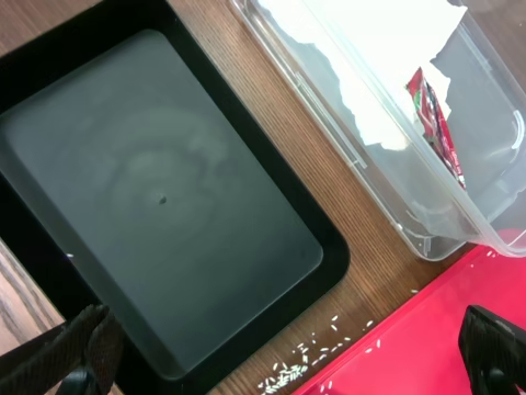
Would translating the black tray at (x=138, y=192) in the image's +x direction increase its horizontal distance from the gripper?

No.

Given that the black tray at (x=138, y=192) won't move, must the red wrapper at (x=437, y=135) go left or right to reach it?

left

